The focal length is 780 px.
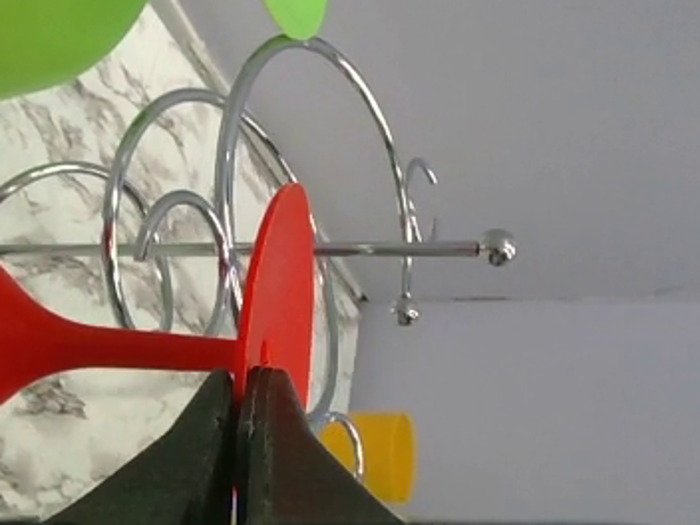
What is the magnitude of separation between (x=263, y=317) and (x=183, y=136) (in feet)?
1.799

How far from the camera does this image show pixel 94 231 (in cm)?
54.6

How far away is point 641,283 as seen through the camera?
1.037 m

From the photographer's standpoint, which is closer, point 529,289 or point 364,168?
point 364,168

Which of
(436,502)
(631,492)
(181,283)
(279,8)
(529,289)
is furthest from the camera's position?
(529,289)

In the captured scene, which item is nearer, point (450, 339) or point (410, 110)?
point (410, 110)

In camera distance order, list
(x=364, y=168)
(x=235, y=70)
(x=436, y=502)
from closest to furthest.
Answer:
(x=235, y=70) < (x=364, y=168) < (x=436, y=502)

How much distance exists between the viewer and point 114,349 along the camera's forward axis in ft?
0.515

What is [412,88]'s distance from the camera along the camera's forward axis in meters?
0.750

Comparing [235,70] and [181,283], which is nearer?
[181,283]

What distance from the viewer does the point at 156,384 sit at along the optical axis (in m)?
0.614

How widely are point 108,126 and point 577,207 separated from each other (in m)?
0.545

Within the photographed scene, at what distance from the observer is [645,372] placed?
1.028 meters

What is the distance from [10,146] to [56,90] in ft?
0.200

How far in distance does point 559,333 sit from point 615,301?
0.084m

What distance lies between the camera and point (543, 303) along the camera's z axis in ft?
3.657

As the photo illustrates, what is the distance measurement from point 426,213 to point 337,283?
0.171m

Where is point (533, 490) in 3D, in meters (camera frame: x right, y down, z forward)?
(0.232, 0.289, 1.003)

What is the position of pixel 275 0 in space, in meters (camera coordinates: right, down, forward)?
(-0.025, -0.087, 0.262)

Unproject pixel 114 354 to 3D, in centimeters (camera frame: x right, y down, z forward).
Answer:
(-4.9, 1.9, 15.7)

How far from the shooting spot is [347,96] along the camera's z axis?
2.535 ft

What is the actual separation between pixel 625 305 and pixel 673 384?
0.123 metres

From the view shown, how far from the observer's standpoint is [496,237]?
0.289 m
